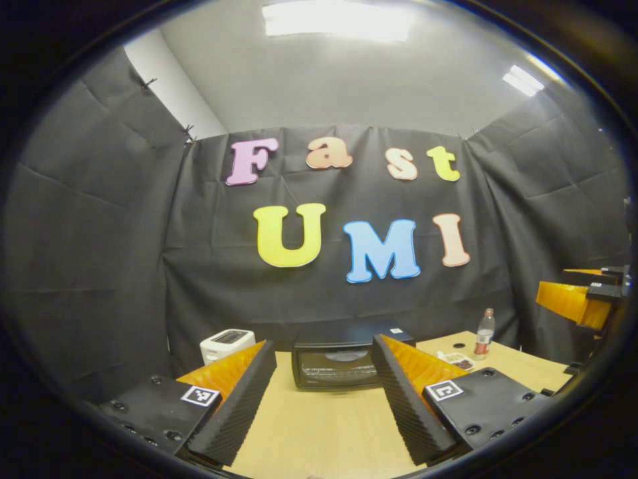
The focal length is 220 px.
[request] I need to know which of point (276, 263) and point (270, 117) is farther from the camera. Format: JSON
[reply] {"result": "point (270, 117)"}
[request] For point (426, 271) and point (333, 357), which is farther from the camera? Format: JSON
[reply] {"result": "point (426, 271)"}
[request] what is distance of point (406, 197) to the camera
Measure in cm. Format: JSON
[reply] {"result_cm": 108.2}
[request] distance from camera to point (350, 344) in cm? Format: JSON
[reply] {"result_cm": 51.6}
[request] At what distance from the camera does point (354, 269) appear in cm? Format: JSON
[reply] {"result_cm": 96.7}
